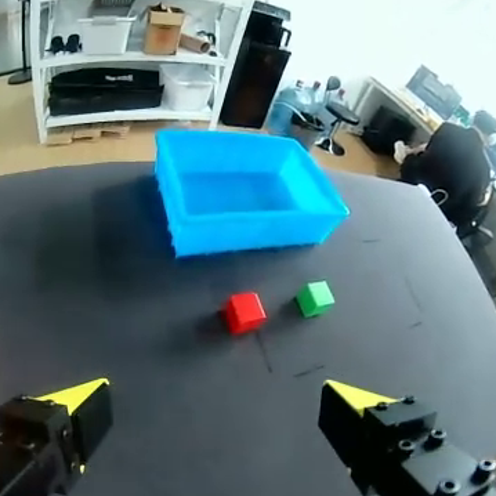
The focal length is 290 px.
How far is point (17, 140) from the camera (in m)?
1.38
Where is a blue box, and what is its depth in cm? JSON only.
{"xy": [236, 189], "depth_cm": 41.3}
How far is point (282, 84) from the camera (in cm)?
178.8
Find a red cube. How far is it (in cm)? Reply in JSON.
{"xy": [243, 312], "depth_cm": 28.4}
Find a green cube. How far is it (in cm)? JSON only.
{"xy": [317, 299], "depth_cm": 31.1}
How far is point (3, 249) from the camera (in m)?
0.28
